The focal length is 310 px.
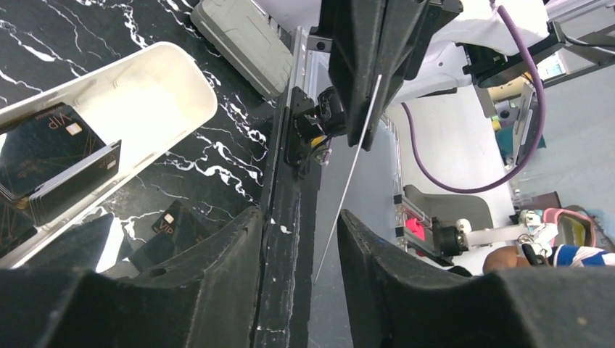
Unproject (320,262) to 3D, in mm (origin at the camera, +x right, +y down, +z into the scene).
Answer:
(38, 170, 622)

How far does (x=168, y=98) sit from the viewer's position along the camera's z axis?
0.440m

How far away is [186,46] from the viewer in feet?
1.624

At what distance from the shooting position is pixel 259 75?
1.838ft

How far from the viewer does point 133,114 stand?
40.0 cm

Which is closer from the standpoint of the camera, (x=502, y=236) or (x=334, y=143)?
(x=334, y=143)

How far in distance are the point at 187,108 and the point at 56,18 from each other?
0.560ft

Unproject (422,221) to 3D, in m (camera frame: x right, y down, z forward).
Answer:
(0.418, 0.154, 1.082)

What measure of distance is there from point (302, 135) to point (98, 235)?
41.4 cm

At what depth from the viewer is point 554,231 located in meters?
0.925

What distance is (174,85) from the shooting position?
16.76 inches

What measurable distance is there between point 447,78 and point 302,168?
0.305 metres

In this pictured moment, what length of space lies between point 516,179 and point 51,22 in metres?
2.660

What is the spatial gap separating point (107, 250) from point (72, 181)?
91 mm

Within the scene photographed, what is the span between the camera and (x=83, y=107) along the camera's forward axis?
353 mm

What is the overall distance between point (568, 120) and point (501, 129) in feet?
1.374

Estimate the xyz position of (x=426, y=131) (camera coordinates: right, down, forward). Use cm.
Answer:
(104.1, -38.1, 261.7)

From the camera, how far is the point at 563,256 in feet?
3.152

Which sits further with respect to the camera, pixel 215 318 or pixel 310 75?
pixel 310 75

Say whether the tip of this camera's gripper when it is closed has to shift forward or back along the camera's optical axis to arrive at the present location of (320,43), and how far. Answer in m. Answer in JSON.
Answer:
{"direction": "forward", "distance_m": 0.063}

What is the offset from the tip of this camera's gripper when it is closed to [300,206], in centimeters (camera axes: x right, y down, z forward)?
(0.0, 4.1, 47.0)

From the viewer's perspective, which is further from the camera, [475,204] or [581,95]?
[581,95]

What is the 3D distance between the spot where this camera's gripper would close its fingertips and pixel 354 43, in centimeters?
9.3

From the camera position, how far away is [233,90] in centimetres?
55.5

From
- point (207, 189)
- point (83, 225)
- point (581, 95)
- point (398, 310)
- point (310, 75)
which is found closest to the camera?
point (398, 310)

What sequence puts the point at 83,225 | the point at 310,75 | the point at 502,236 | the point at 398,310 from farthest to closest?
the point at 502,236
the point at 310,75
the point at 83,225
the point at 398,310

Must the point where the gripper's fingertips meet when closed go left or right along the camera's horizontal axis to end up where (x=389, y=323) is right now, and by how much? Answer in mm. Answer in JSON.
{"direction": "right", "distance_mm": 22}
